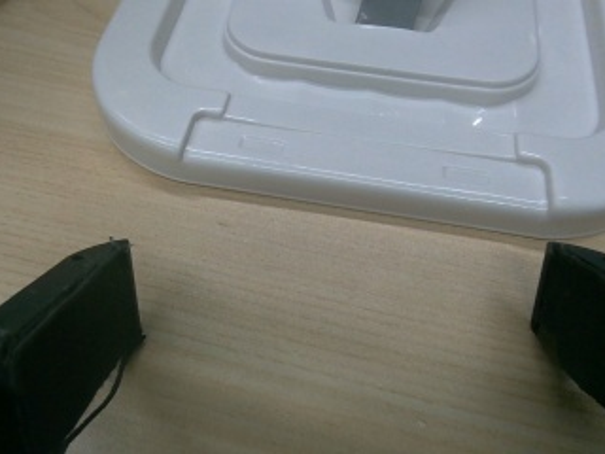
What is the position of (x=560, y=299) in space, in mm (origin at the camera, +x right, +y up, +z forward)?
(48, -14, 76)

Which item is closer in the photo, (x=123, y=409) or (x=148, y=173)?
(x=123, y=409)

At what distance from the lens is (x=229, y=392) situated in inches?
3.52

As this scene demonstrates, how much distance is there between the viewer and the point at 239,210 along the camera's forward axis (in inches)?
4.33

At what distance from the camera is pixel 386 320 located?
0.097 m

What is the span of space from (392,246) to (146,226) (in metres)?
0.064

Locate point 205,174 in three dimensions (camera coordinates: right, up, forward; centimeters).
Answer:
(-2.6, 1.4, 10.8)

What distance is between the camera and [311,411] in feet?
0.288

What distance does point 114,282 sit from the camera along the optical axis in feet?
0.241

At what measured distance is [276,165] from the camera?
105mm

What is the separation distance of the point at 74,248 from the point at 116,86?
1.81 inches

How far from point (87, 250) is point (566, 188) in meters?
0.108

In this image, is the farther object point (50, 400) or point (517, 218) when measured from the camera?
point (517, 218)

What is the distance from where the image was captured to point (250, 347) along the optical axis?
9.4 centimetres

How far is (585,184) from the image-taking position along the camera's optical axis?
0.331ft

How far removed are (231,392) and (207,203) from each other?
1.93 inches

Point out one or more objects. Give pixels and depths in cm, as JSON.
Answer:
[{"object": "white lid", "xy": [390, 114], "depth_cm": 11.9}]

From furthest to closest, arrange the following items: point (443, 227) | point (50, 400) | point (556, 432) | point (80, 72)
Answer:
point (80, 72), point (443, 227), point (556, 432), point (50, 400)
